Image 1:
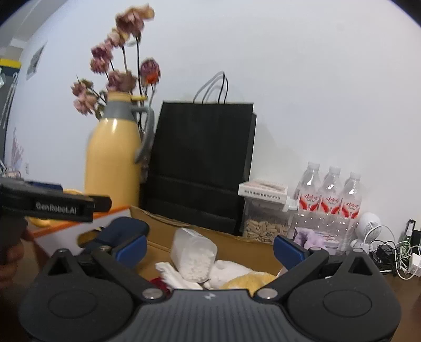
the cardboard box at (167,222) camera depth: 35.5 cm.
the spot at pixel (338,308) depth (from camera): 4.1 cm.
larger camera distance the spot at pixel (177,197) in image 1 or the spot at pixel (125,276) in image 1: The spot at pixel (177,197) in image 1.
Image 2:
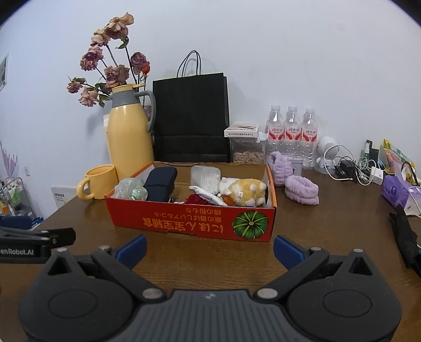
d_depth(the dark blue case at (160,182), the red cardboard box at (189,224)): 8.4 cm.
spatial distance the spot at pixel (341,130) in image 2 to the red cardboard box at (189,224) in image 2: 66.4 cm.
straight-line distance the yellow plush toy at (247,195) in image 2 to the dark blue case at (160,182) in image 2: 18.9 cm.
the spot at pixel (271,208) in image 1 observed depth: 39.1 cm.
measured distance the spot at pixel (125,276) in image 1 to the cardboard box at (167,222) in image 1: 29.6 cm.
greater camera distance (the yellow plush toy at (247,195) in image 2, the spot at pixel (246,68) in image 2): The spot at pixel (246,68) in image 2.
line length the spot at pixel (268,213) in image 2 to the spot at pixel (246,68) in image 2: 55.2 cm.
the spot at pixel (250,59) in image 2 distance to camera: 57.3 cm.
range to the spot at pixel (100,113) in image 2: 76.5 cm.
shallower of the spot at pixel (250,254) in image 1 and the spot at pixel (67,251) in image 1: The spot at pixel (67,251) in image 1.
